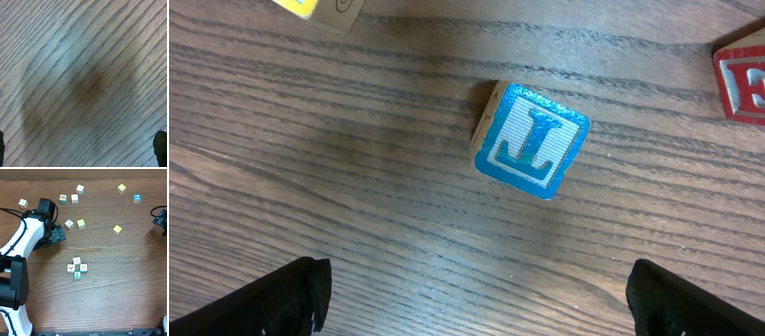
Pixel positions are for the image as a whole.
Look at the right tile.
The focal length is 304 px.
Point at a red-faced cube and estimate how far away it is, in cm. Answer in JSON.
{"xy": [742, 84], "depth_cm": 11.0}
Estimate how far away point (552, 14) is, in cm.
11.2
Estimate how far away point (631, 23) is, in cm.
11.3
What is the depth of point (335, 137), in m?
0.124
